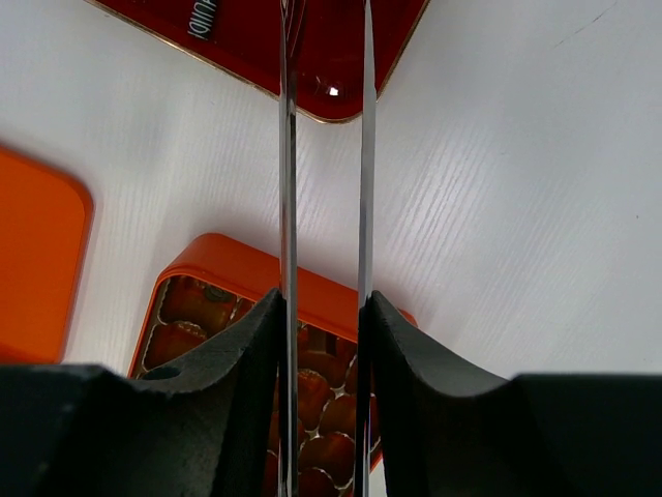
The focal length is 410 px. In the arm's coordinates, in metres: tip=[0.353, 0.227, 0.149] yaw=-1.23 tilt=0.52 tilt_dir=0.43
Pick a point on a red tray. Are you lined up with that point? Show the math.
Red tray: at (240, 30)
Going straight down, the gripper lands at: (339, 206)
Offset right in the picture ≈ -0.058 m
Offset up in the picture ≈ 0.106 m
Picture right, in the arm's axes = (cos(yaw), sin(yaw)) = (cos(-1.23), sin(-1.23)) = (0.334, -0.942)
Picture up, in the arm's axes = (-sin(yaw), cos(yaw)) = (0.942, 0.334)
Move = offset right × picture right + offset up × picture up = -0.058 × (0.334, -0.942) + 0.106 × (0.942, 0.334) = (0.080, 0.090) m
New position = tip + move = (0.353, 0.227) + (0.080, 0.090) = (0.433, 0.317) m
Length of the move = √(0.080² + 0.090²) = 0.120 m
Lined up (within 0.02 m)? 0.120 ≥ 0.02, so no
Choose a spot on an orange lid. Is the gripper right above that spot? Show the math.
Orange lid: at (44, 204)
Going straight down, the gripper lands at: (339, 206)
Offset right in the picture ≈ -0.205 m
Offset up in the picture ≈ -0.001 m
Picture right, in the arm's axes = (cos(yaw), sin(yaw)) = (cos(-1.23), sin(-1.23)) = (0.334, -0.942)
Picture up, in the arm's axes = (-sin(yaw), cos(yaw)) = (0.942, 0.334)
Move = offset right × picture right + offset up × picture up = -0.205 × (0.334, -0.942) + (-0.001) × (0.942, 0.334) = (-0.069, 0.193) m
New position = tip + move = (0.353, 0.227) + (-0.069, 0.193) = (0.284, 0.420) m
Length of the move = √((-0.069)² + 0.193²) = 0.205 m
Lined up (within 0.02 m)? 0.205 ≥ 0.02, so no
